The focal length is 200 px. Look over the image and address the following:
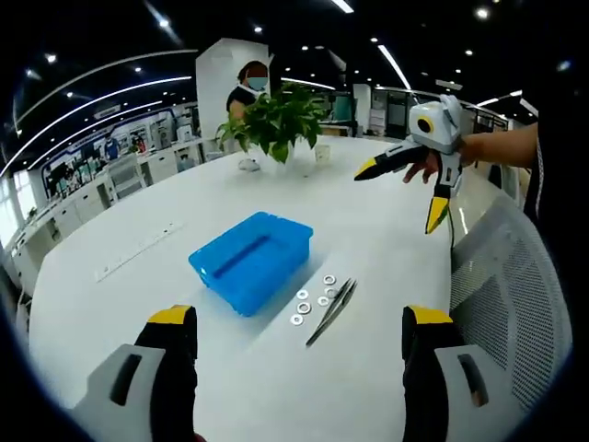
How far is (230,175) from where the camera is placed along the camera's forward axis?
0.762 meters

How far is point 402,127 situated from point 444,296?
6.512m

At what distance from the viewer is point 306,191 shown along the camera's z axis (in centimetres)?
57.6

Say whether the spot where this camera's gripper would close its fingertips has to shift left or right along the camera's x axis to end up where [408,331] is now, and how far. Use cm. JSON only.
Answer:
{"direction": "right", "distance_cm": 5.4}

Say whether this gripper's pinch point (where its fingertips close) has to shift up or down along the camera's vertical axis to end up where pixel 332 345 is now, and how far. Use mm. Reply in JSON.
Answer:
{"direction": "down", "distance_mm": 87}

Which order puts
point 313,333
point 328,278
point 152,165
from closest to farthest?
1. point 313,333
2. point 328,278
3. point 152,165

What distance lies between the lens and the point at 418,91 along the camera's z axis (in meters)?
4.034

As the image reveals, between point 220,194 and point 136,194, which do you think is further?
point 136,194

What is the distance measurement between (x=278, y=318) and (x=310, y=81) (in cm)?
574.7

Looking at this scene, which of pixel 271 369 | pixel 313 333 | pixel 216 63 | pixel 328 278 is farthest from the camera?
pixel 216 63

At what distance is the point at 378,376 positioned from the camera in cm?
14.9

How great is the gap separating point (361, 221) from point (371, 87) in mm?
6371

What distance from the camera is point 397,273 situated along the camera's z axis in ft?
0.923

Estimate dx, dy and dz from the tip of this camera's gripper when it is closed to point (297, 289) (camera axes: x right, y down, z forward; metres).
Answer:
(-0.004, 0.041, 0.156)

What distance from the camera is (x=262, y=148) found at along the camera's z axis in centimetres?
59.3

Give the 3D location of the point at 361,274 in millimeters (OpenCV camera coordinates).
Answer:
(100, 84, 288)

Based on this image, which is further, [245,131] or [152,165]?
[152,165]

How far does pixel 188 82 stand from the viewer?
3.293 meters

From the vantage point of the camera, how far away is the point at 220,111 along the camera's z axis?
3463 millimetres

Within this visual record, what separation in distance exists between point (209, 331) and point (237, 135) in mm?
622

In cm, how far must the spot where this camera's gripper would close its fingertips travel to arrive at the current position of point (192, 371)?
7.7

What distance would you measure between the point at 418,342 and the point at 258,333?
0.654ft

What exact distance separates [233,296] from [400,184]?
636 millimetres

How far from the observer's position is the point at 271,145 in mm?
610

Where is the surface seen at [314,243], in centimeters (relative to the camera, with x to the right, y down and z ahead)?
(3.1, 4.1, 36.3)

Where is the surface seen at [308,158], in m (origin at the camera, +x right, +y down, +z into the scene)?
(0.052, -0.306, 0.914)
